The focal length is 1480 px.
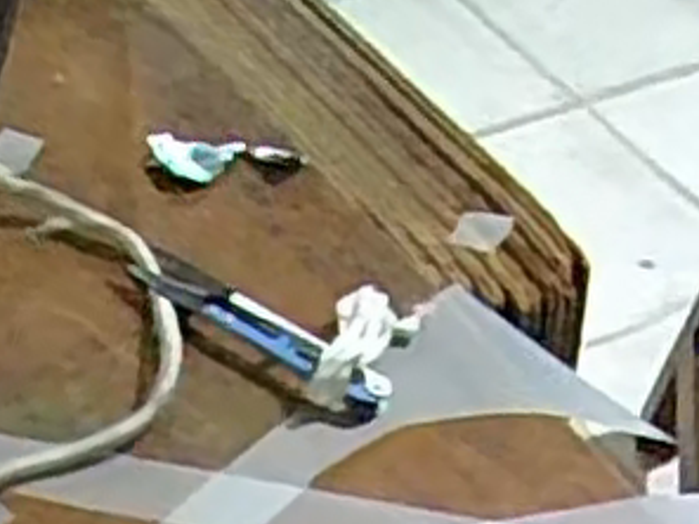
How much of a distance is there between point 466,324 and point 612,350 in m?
1.29

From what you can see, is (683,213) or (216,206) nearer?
(216,206)

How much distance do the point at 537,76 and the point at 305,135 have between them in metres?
1.57

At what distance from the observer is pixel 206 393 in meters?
0.57

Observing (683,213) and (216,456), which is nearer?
(216,456)

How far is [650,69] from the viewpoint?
91.91 inches

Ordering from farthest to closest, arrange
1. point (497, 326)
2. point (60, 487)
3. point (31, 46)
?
point (31, 46) > point (497, 326) > point (60, 487)

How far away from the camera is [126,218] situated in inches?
24.71

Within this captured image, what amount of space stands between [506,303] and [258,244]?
0.11 m

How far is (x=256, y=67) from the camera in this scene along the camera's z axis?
2.484 feet

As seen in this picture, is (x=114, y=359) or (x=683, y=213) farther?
(x=683, y=213)

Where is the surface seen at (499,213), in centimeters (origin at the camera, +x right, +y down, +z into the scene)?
(6.7, -2.1, 68.0)

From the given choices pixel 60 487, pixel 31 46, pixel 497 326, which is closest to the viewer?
pixel 60 487

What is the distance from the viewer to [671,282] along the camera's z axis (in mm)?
1923

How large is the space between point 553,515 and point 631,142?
5.314 feet

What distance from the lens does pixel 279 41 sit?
0.79 m

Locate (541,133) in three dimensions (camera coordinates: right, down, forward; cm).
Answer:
(26.9, -18.0, 213.6)

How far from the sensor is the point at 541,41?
2285 mm

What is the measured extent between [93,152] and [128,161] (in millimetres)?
21

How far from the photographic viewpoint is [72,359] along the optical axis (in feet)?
1.86

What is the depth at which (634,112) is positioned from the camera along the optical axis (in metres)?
2.20

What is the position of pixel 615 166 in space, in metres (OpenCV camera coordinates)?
(0.357, -0.128, 2.058)

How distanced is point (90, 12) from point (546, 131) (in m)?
1.47
